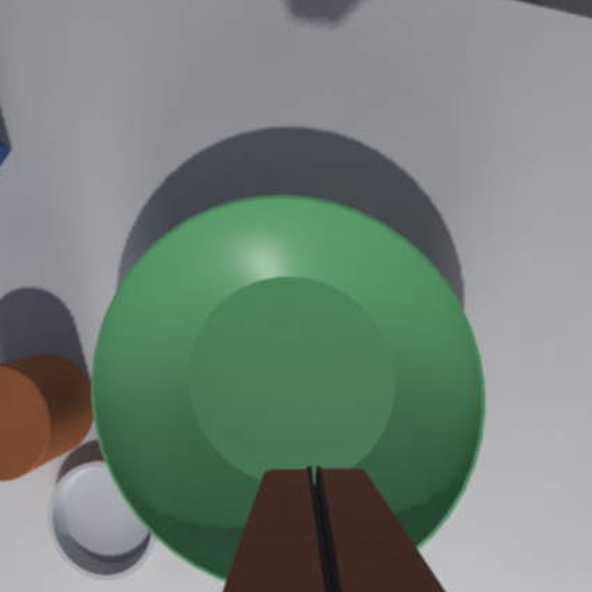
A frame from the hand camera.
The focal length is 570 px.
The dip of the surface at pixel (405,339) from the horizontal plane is 38°.
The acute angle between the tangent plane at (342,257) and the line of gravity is 49°.
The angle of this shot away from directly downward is 8°.
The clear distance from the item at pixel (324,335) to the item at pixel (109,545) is 2.1 centimeters.
